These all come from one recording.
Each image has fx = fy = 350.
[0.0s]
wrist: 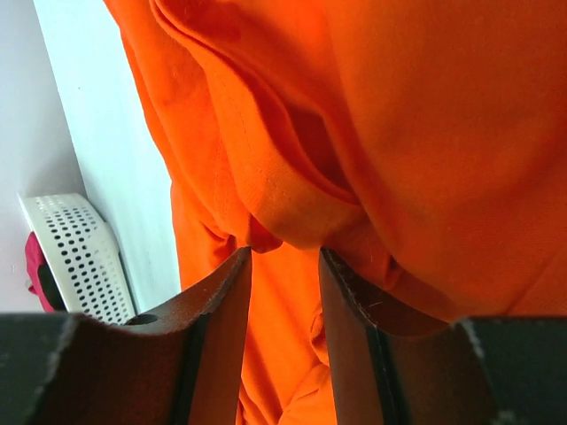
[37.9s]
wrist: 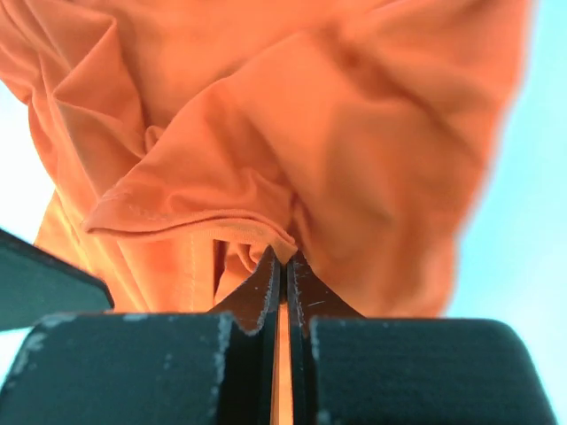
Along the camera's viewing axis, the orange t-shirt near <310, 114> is 132mm out.
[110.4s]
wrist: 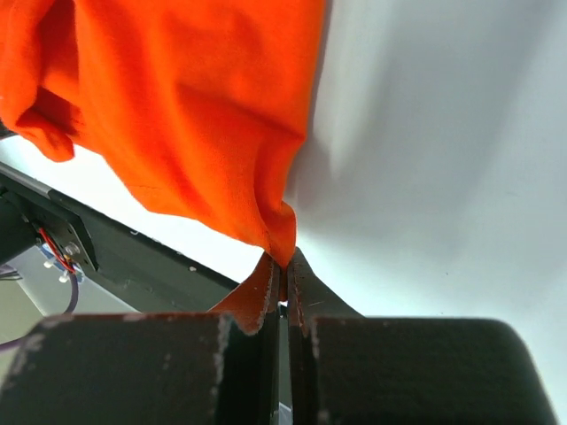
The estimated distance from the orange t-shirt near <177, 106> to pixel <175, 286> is 178mm.
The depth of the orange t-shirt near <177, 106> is 132mm.
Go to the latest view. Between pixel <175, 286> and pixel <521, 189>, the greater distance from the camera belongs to pixel <175, 286>.
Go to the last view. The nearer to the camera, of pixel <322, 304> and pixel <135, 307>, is pixel <322, 304>.
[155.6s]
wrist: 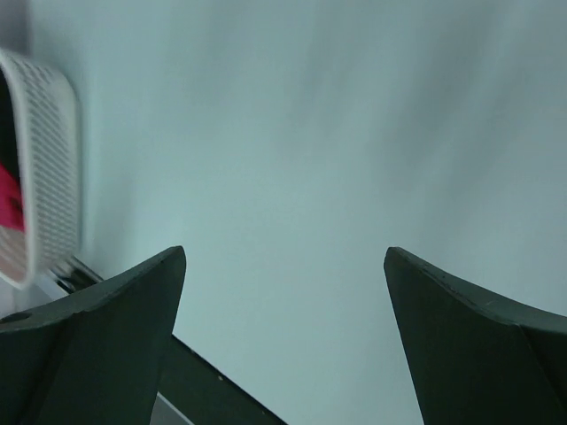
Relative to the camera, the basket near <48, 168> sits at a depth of 513mm.
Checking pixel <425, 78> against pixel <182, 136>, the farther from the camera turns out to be pixel <182, 136>.
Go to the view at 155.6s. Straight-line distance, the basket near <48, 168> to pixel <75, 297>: 522mm.
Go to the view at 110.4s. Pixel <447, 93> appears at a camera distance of 99mm.
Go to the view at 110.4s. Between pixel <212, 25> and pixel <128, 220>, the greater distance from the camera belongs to pixel <128, 220>.
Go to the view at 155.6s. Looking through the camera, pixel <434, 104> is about 294mm away.
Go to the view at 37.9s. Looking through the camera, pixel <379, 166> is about 129mm away.
